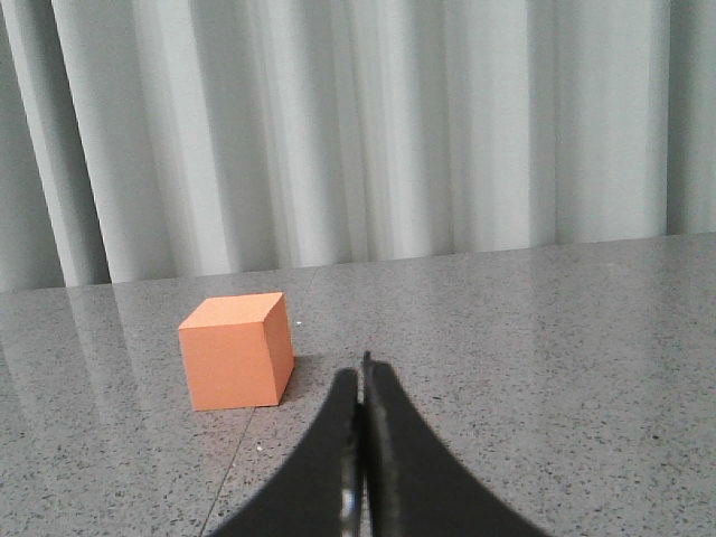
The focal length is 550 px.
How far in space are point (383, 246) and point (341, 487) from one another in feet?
2.202

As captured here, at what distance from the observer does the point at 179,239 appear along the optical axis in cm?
74.3

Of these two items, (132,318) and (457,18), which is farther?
(457,18)

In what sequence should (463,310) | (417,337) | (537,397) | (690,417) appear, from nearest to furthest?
1. (690,417)
2. (537,397)
3. (417,337)
4. (463,310)

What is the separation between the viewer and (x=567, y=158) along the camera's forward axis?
0.713 meters

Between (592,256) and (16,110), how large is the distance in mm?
733

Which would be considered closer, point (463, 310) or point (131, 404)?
point (131, 404)

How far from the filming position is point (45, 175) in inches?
27.31

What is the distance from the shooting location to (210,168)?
681 millimetres

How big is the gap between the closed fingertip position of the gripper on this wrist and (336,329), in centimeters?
39.2

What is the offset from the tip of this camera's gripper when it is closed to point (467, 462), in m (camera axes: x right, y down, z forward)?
(0.058, 0.080, 0.183)

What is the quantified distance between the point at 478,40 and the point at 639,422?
49.5cm

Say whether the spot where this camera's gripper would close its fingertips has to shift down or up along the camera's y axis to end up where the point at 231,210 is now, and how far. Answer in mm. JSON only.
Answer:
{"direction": "up", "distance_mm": 89}

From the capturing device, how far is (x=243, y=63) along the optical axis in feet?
2.242

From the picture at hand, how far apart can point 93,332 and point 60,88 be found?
1.077ft

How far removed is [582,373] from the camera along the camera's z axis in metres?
0.383

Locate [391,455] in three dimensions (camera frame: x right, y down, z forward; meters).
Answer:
(0.005, 0.029, 0.079)

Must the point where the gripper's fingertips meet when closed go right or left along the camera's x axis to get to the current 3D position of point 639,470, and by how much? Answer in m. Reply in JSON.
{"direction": "right", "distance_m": 0.141}

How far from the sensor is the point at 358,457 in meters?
0.084

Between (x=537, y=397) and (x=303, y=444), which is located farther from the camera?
(x=537, y=397)

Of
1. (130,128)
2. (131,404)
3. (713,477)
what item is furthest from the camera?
(130,128)

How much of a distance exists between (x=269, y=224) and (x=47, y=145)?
11.22 inches

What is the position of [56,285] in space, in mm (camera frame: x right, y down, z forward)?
(-411, 42, 767)

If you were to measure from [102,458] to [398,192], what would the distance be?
18.54 inches

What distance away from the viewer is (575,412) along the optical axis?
0.338 m

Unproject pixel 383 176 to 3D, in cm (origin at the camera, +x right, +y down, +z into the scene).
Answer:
(3.7, -10.3, 71.2)

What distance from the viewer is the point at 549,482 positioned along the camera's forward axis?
0.279 meters
